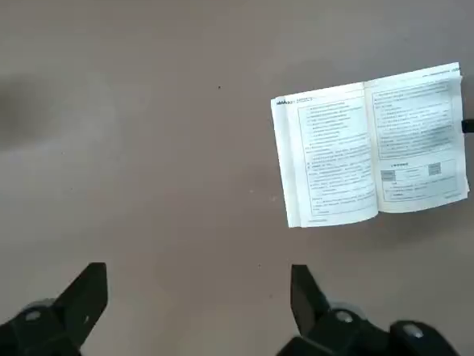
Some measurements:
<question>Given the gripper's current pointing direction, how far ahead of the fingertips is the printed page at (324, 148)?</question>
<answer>38.3 cm</answer>
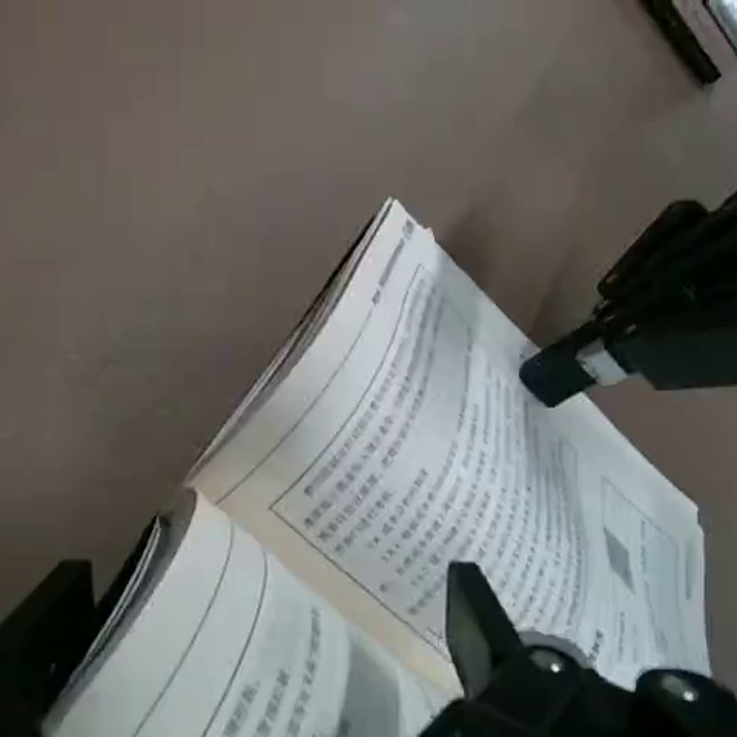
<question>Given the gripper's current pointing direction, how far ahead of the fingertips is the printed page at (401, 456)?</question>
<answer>3.9 cm</answer>
